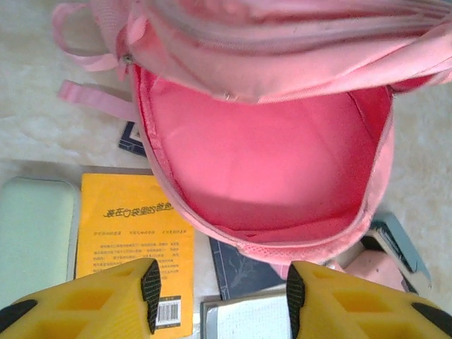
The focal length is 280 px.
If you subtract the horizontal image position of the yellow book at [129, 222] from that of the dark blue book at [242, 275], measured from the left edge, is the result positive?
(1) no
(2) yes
2
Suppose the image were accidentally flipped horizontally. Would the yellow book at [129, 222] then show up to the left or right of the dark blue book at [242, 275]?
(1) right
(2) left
1
